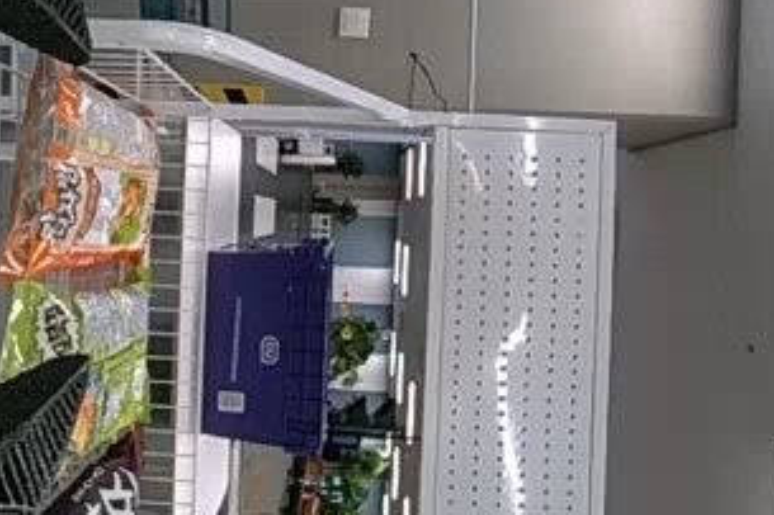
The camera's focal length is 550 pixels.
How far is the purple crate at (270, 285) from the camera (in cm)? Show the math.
Physical span ≈ 50.2 cm
Edge pixels: (263, 441), (270, 251)
Apparent span = √((270 - 263)² + (441 - 251)²) = 190 px
Depth = focal length × physical span / apparent span = 550 × 50.2 / 190 = 145.3 cm
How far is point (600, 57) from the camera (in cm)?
220.1
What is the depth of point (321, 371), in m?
1.419
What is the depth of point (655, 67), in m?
2.181
